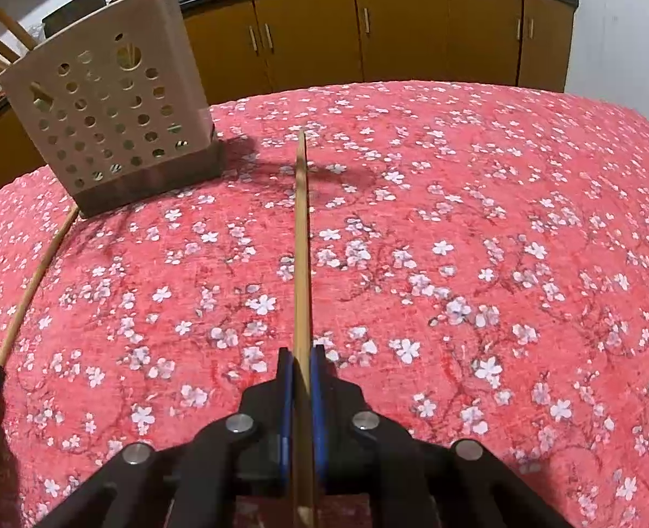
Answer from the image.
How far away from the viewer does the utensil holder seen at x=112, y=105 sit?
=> ~0.166 m
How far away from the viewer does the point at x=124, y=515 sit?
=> ~0.041 m
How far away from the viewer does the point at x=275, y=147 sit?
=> ~0.245 m
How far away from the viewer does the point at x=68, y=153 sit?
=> ~0.178 m
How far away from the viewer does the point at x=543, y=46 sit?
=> ~1.117 m
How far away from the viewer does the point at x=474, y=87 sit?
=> ~0.317 m
